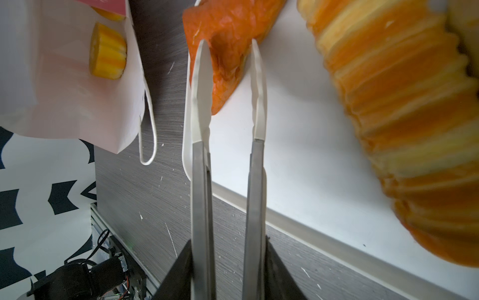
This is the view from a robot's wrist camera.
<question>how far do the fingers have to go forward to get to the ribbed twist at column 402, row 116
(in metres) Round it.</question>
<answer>That'd be 0.02 metres.</answer>
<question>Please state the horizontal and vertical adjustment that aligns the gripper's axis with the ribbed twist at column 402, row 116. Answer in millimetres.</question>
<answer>Move the gripper 92 millimetres to the right and 64 millimetres up.</answer>
